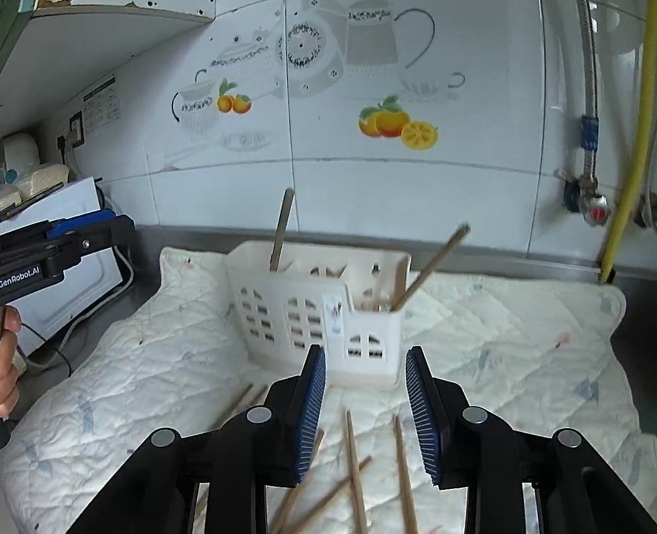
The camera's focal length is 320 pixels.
The white utensil basket seen at column 310, row 306 is more remote from the camera than the point at column 105, row 243 by 14.1 centimeters.
The camera sees the point at column 304, row 519 at a depth of 21.3 centimeters.
The quilted mat seen at column 520, row 337 has a depth from the camera of 37.6 centimeters.
The point at column 214, row 175 sits 50.0 centimeters from the camera.
Of the point at column 516, row 427 and the point at column 95, row 383, the one sitting further away is the point at column 95, row 383.
From the point at column 214, row 175 to the quilted mat seen at column 520, row 337 it is 53.0 centimeters.
As the crow flies, the point at column 213, row 148 to the white utensil basket seen at column 310, row 306 is 33.0 centimeters.
